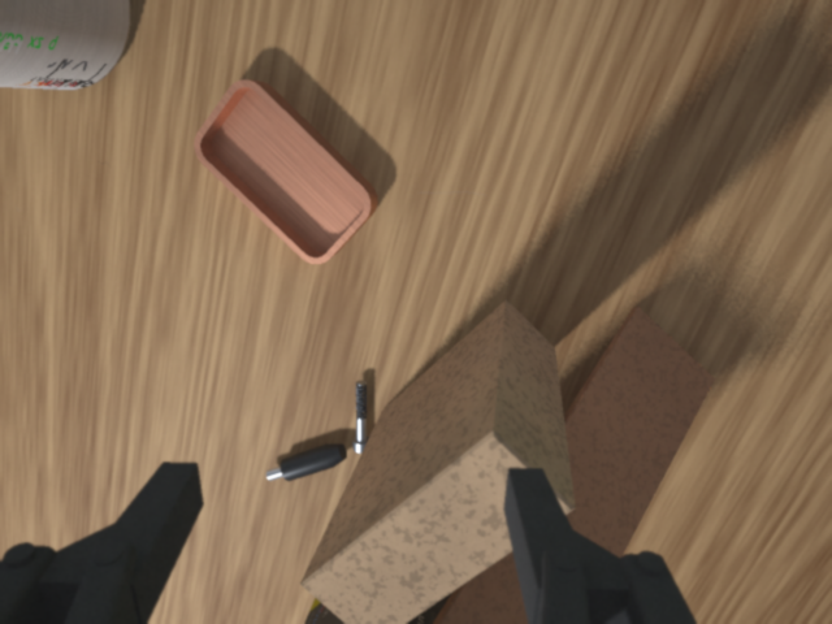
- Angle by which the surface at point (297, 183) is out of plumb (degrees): 90°
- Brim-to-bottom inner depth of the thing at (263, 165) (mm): 9 mm
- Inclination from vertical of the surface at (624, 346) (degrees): 47°
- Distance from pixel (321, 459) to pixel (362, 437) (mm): 21 mm
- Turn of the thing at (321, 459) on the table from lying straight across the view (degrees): 25°
